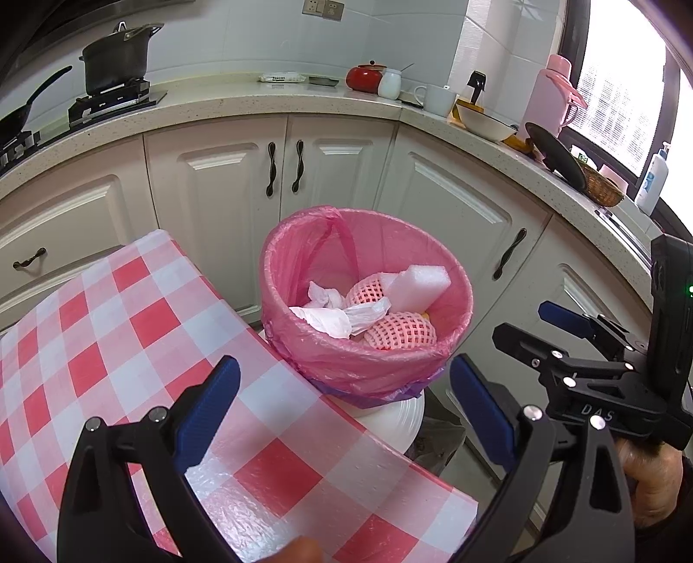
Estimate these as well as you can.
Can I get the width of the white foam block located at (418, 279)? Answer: 73 mm
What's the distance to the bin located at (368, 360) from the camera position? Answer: 205 mm
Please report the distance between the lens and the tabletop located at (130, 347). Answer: 226 mm
